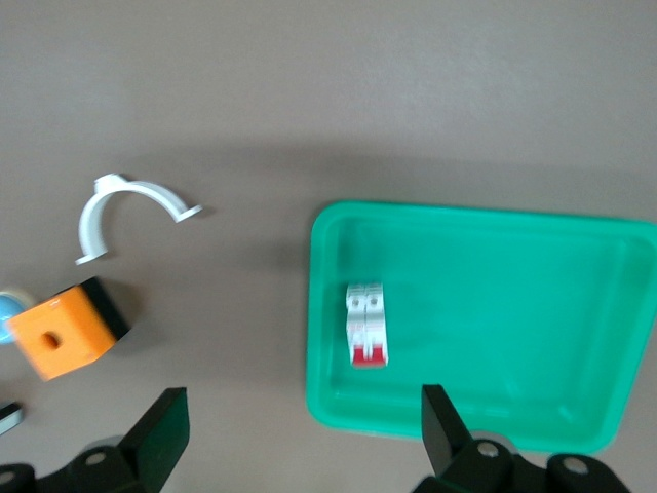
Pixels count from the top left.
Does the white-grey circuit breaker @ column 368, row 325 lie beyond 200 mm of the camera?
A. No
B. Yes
B

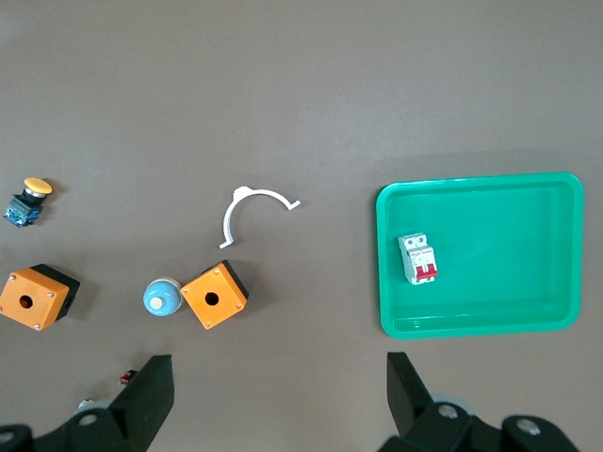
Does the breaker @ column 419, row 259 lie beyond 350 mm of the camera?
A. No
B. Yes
B

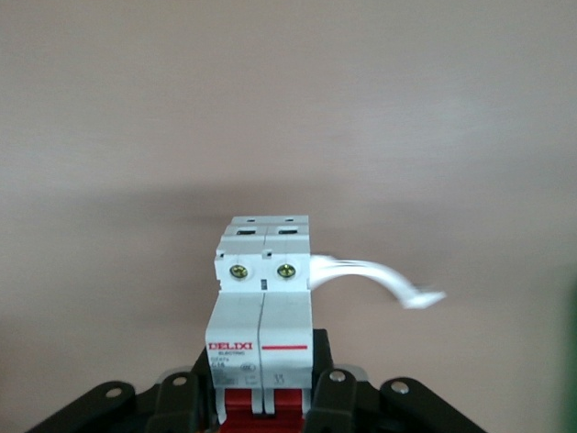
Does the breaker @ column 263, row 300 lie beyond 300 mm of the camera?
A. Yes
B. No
B

